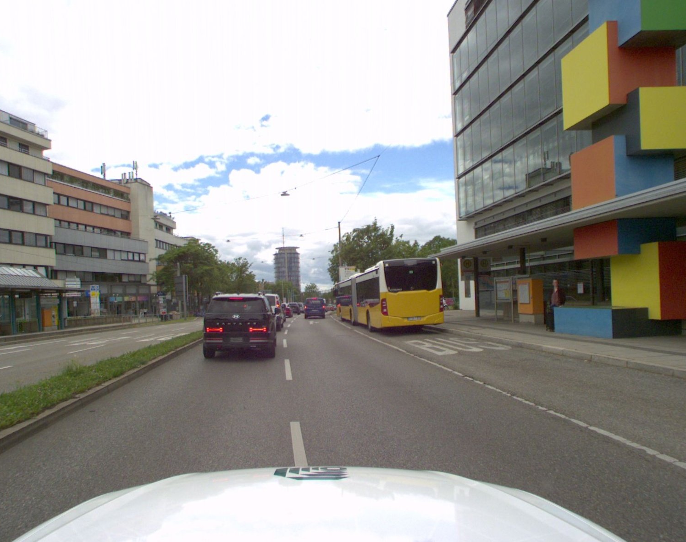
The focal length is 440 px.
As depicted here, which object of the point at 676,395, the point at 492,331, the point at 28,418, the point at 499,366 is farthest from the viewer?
the point at 492,331

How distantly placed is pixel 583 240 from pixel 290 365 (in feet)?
32.0

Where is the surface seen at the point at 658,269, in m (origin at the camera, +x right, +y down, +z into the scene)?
(8.10, 0.01, 12.39)

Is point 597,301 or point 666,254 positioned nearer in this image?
point 666,254

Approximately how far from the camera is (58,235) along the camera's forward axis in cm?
5910

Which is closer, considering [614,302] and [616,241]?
[616,241]

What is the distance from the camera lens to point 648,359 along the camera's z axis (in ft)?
28.9

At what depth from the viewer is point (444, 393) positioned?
23.8 feet

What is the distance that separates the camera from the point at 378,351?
12986mm

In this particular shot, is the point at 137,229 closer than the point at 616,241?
No

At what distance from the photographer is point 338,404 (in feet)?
21.5

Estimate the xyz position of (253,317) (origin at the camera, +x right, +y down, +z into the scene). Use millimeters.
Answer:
(-2202, 1127, 10550)

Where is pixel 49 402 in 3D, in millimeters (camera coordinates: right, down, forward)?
(-3852, 1702, 5393)

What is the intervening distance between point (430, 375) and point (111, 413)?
582cm

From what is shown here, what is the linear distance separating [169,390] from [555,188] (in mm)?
23163

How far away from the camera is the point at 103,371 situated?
313 inches

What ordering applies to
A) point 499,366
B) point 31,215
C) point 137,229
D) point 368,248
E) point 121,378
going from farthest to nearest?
1. point 137,229
2. point 31,215
3. point 368,248
4. point 499,366
5. point 121,378

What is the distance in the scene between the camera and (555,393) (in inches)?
278

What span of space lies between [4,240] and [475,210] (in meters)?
51.9

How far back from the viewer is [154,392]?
716cm

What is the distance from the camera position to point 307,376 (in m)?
8.88

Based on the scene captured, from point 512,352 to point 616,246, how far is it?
4.35m

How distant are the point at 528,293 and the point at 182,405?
51.6ft
